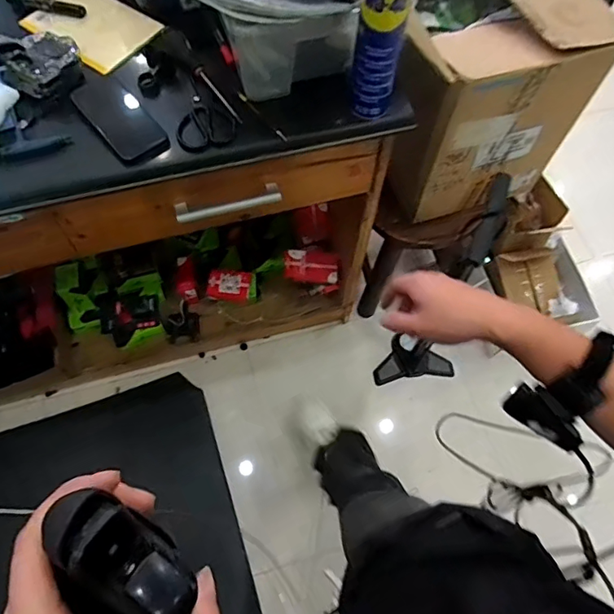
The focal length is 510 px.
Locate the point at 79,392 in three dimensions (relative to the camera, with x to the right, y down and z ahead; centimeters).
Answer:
(-66.0, 24.6, 147.3)

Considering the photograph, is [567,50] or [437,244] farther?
[437,244]

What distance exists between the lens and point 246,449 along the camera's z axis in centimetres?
149.0

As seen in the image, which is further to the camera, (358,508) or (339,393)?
(339,393)

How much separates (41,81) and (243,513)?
44.76 inches

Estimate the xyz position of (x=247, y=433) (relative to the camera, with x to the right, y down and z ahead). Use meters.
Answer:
(-0.174, 0.373, 1.504)

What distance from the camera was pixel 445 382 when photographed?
153.5 centimetres

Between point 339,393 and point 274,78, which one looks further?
point 339,393

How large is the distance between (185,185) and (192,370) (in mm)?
763

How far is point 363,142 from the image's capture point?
2.890ft

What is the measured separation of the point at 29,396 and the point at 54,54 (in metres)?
1.037

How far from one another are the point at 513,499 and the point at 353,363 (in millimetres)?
874

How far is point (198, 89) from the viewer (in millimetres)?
815

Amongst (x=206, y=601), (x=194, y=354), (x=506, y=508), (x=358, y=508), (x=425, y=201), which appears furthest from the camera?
(x=194, y=354)

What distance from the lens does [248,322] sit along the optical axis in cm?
150.2

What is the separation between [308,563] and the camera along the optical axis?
138.3 cm

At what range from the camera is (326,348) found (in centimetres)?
156.5

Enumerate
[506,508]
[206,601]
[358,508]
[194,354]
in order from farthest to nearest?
[194,354] > [358,508] > [506,508] > [206,601]

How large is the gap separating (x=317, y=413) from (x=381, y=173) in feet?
2.381

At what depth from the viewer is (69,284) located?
137.9cm

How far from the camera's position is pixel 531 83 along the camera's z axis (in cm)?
96.7

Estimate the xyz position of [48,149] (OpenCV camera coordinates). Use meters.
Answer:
(-0.401, -0.244, 0.781)

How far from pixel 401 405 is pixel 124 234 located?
99.6 centimetres
